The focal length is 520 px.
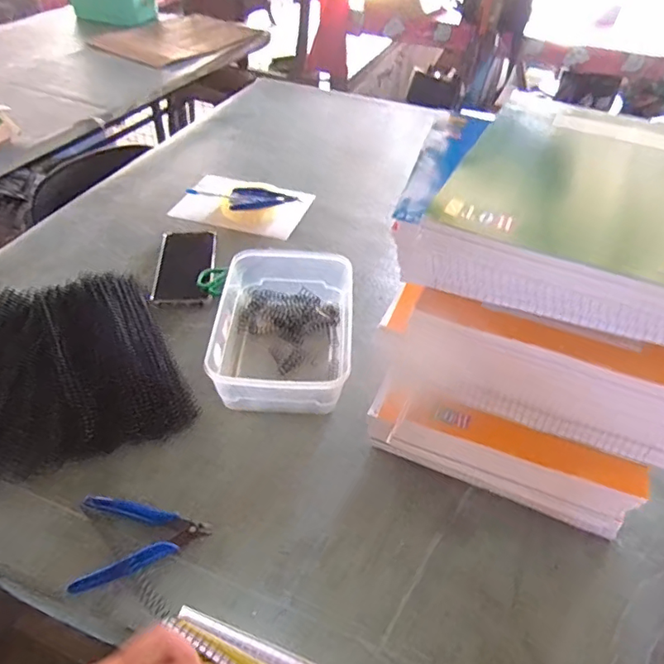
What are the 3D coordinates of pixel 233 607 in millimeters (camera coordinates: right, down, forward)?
(-86, 241, 445)

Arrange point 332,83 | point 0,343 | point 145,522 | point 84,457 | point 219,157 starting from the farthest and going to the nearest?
point 332,83 → point 219,157 → point 0,343 → point 84,457 → point 145,522

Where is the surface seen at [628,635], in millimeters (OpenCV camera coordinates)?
(254, 260, 432)

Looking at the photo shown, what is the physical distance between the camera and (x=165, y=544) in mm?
476

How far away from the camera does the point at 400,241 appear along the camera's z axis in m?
0.385

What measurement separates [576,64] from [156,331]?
1952 mm

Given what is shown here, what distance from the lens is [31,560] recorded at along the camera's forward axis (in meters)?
0.475

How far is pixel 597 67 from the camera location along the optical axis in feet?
6.415

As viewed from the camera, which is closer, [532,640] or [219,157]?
[532,640]

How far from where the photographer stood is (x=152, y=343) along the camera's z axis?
64.6cm

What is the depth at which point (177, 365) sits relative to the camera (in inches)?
24.96

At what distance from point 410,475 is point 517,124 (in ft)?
1.122

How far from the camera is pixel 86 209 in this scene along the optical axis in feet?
2.954

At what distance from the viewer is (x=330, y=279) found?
728 mm

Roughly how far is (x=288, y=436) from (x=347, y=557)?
150mm

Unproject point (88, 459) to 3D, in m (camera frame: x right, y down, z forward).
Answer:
(-0.258, 0.135, 0.546)

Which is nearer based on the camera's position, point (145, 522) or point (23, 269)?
point (145, 522)

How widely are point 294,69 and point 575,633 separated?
2536 mm

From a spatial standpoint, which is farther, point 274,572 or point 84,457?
point 84,457

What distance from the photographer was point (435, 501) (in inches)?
20.14

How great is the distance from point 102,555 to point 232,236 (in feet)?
1.745

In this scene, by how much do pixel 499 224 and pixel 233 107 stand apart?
43.48 inches

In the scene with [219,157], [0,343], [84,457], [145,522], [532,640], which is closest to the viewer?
[532,640]
